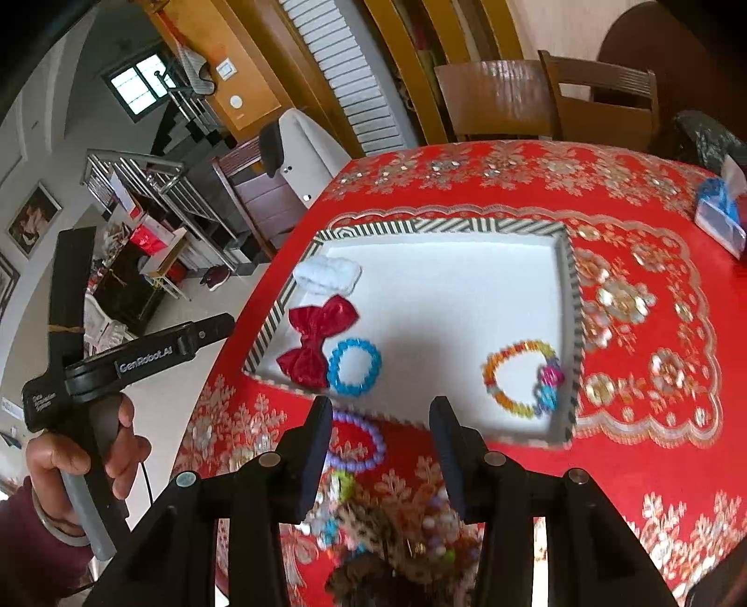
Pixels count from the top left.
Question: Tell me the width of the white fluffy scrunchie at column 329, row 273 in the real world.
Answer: 5 cm

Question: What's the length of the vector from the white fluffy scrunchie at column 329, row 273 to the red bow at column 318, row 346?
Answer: 9 cm

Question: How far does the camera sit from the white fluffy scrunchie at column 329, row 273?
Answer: 34 cm

